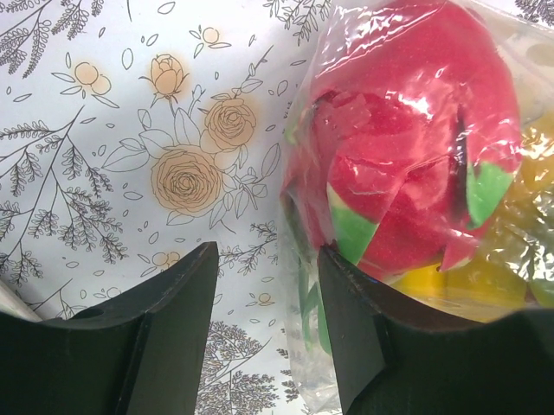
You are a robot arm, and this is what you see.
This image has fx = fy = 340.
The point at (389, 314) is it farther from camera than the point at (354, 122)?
nope
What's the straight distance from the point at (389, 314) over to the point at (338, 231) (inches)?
2.4 inches
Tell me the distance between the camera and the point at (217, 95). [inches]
7.0 inches
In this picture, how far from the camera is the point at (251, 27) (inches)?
6.7 inches
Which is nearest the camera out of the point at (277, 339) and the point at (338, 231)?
the point at (338, 231)
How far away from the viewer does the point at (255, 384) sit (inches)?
9.9 inches
